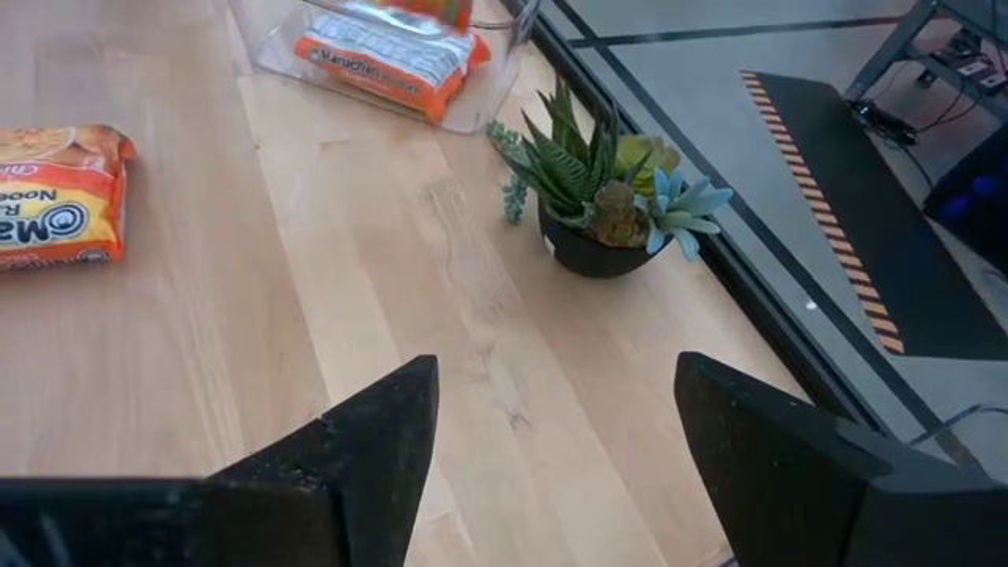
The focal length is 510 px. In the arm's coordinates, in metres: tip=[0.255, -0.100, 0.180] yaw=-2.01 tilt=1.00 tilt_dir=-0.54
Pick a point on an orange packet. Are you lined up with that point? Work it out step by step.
Orange packet: at (407, 68)
Spot straight below the gripper: (467, 540)
Gap right in the image ≈ -0.073 m
Gap up in the image ≈ 0.349 m
Image right, in the arm's axes = (cos(yaw), sin(yaw)) = (cos(-2.01), sin(-2.01)) = (-0.425, -0.905)
Image up, in the arm's axes = (-sin(yaw), cos(yaw)) = (0.905, -0.425)
Move = gap right × image right + gap up × image up = -0.073 × (-0.425, -0.905) + 0.349 × (0.905, -0.425) = (0.347, -0.082) m
Target = tip + move = (0.255, -0.100) + (0.347, -0.082) = (0.602, -0.182) m
Distance to move = √(0.347² + (-0.082)²) = 0.357 m
Lined up (within 0.02 m)? 0.357 ≥ 0.02, so no
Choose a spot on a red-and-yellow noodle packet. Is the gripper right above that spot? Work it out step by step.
Red-and-yellow noodle packet: at (60, 163)
Spot straight below the gripper: (467, 540)
Gap right in the image ≈ -0.266 m
Gap up in the image ≈ 0.194 m
Image right, in the arm's axes = (cos(yaw), sin(yaw)) = (cos(-2.01), sin(-2.01)) = (-0.425, -0.905)
Image up, in the arm's axes = (-sin(yaw), cos(yaw)) = (0.905, -0.425)
Move = gap right × image right + gap up × image up = -0.266 × (-0.425, -0.905) + 0.194 × (0.905, -0.425) = (0.289, 0.158) m
Target = tip + move = (0.255, -0.100) + (0.289, 0.158) = (0.544, 0.058) m
Distance to move = √(0.289² + 0.158²) = 0.329 m
Lined up (within 0.02 m)? 0.329 ≥ 0.02, so no
